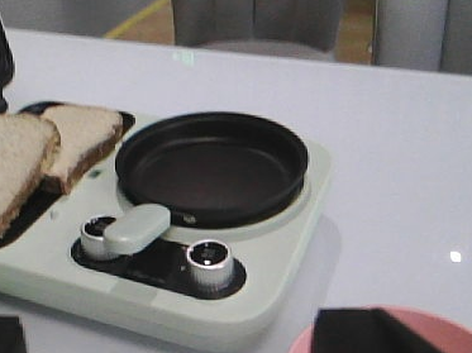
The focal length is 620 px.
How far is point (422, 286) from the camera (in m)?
0.494
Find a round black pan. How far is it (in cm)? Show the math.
Location: (225, 170)
Endpoints: (117, 170), (305, 170)
Span in the image = 305 − 117 = 188 px
Actual span ≈ 15.7 cm
Distance = focal length × actual span / span in the image = 620 × 15.7 / 188 = 51.8 cm
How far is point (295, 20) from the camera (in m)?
1.735
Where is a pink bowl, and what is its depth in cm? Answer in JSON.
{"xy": [448, 335], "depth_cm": 37.8}
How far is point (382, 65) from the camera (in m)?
1.201
